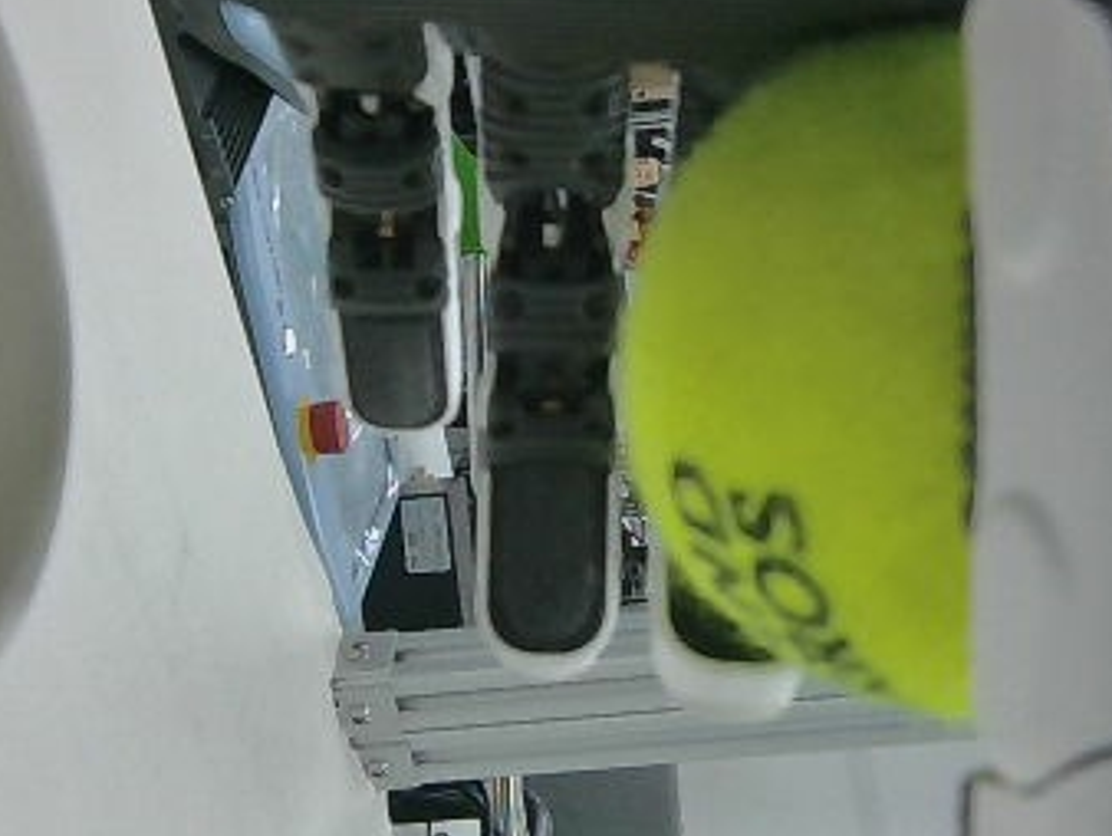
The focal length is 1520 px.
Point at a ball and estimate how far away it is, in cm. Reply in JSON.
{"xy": [820, 366], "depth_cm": 9.6}
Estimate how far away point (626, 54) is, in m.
0.097
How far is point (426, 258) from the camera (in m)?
0.186
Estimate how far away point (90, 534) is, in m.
0.411
